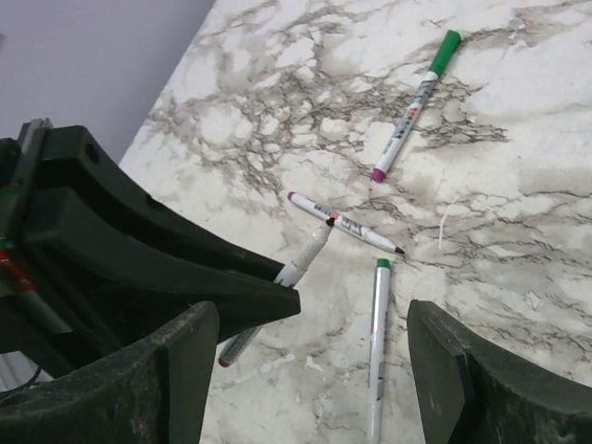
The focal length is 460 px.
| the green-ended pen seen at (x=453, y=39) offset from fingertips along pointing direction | 28.5 cm. |
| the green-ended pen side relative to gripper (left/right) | Right. |
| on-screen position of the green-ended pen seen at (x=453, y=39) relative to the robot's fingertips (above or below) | Above. |
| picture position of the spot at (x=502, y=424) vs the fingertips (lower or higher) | Lower. |
